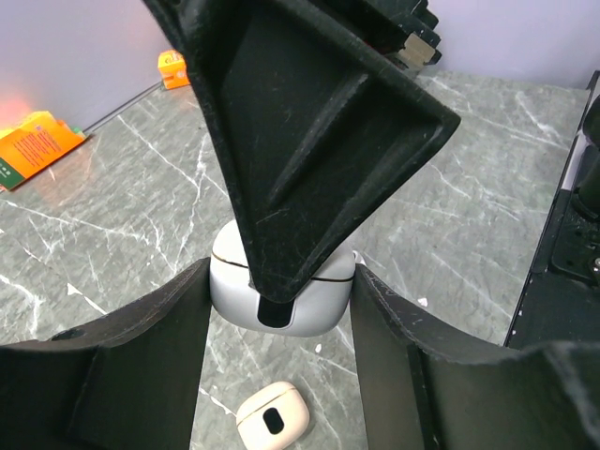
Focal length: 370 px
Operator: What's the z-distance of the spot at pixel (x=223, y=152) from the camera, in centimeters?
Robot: about 10 centimeters
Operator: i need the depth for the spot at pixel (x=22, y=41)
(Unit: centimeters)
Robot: about 57 centimeters
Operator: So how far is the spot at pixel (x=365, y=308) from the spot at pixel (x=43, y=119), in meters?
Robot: about 0.66 meters
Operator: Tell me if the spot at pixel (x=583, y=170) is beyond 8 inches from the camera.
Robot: yes
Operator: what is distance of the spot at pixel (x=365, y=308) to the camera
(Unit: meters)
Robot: about 0.11 meters
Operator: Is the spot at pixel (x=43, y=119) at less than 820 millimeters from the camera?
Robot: yes
